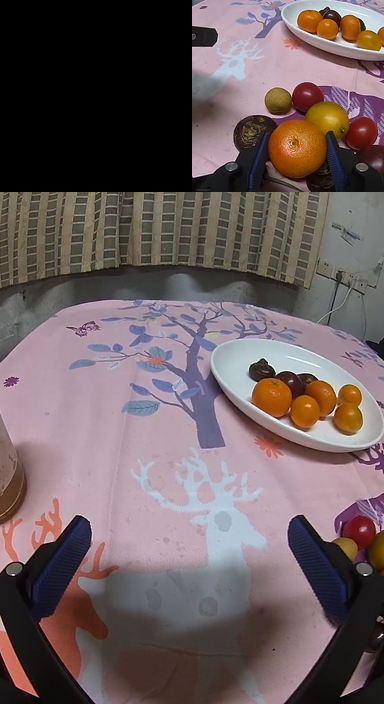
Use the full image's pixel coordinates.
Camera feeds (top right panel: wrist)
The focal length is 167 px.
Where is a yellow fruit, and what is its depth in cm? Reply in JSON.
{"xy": [327, 116], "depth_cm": 12.9}
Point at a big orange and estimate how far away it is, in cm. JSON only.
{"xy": [298, 149], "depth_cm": 10.4}
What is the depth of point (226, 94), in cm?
18.3
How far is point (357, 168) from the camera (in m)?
0.075
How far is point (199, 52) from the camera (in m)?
0.237
